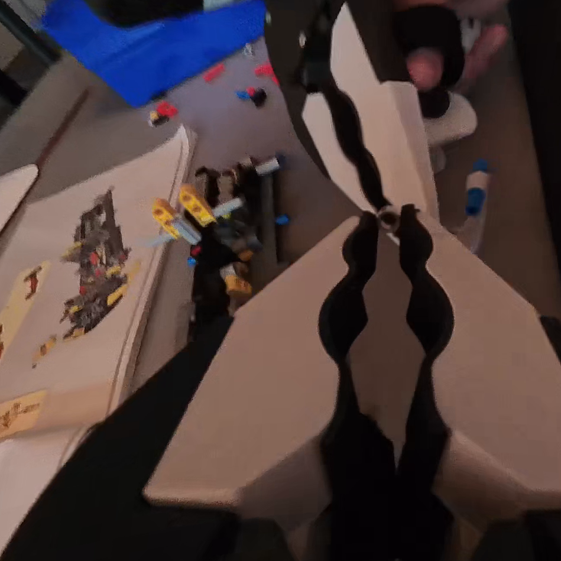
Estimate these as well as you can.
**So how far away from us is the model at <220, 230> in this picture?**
27.8 cm, roughly.

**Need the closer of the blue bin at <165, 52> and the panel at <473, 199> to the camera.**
Looks like the panel.

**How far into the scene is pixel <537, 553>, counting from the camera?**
Close to 5.5 cm.

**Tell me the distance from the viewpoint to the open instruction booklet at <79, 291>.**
It's 37.9 cm away.

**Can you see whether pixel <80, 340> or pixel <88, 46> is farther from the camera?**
I think pixel <88, 46>.

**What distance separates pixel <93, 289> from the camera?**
37.2 cm from the camera.

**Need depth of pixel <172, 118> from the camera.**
48.5 cm from the camera.

